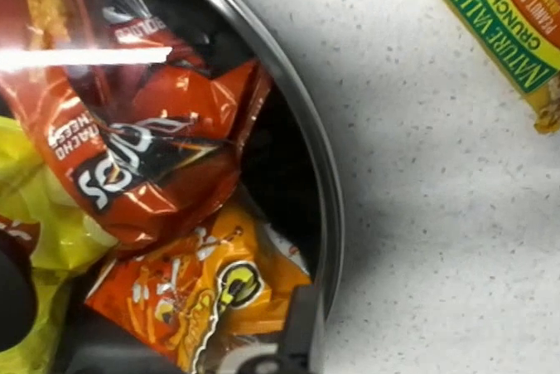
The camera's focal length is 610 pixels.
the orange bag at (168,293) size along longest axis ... 87 mm
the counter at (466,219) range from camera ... 331 mm
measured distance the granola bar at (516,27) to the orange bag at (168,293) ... 197 mm
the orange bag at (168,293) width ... 59 mm
